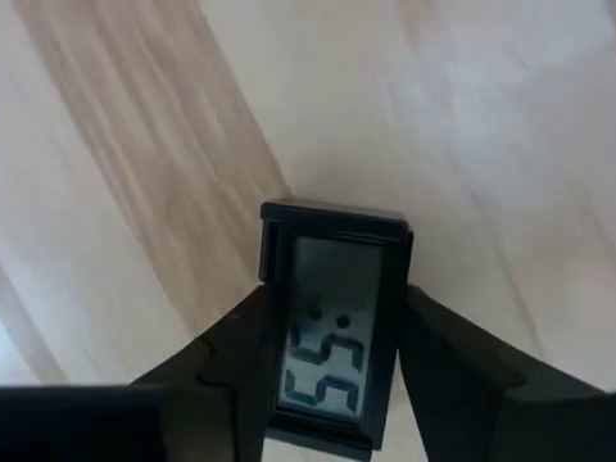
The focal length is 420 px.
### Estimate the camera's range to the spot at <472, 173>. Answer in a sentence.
That's 10.9 cm.

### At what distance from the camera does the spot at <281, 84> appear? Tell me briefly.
10.9 cm or so.

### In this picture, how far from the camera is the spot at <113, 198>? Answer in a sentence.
I'd estimate 11.7 cm.

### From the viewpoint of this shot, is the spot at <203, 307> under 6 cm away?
nope

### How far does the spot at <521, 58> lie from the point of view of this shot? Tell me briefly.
Depth: 10.3 cm.

